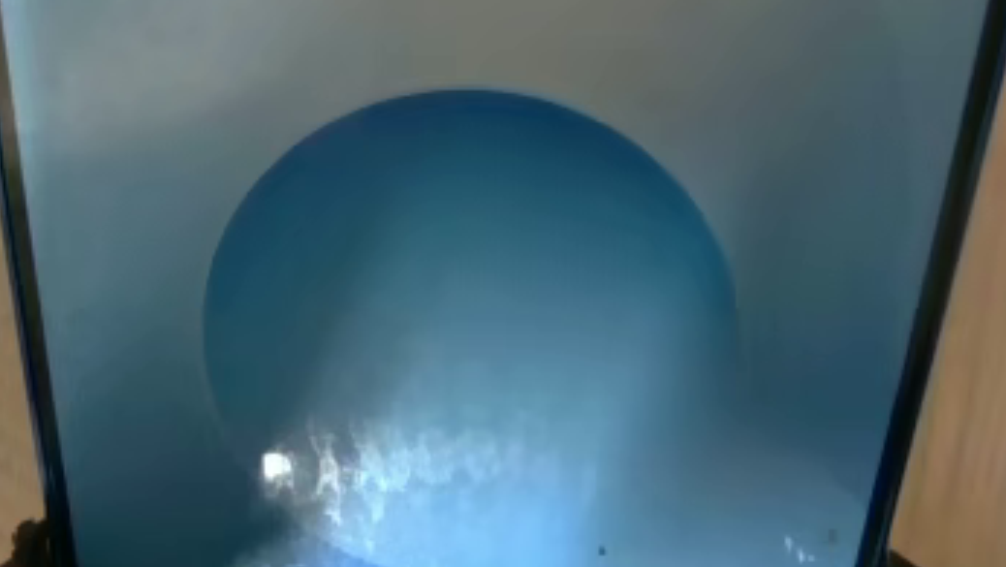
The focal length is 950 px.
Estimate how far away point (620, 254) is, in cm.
7.6
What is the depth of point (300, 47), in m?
0.07
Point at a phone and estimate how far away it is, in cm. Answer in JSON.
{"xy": [492, 39], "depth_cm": 7.1}
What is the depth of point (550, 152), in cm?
7.4
